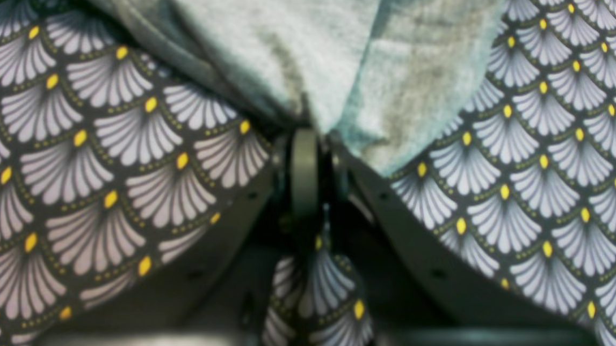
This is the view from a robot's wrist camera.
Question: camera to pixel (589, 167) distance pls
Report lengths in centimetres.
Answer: 13.2 centimetres

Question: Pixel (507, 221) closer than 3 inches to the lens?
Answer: no

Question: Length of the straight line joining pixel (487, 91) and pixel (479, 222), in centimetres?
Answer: 6.4 centimetres

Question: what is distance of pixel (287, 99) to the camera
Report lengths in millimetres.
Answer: 110 millimetres

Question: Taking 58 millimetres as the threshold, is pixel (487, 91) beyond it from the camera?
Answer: yes

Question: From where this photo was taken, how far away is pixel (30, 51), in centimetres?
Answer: 12.1 centimetres

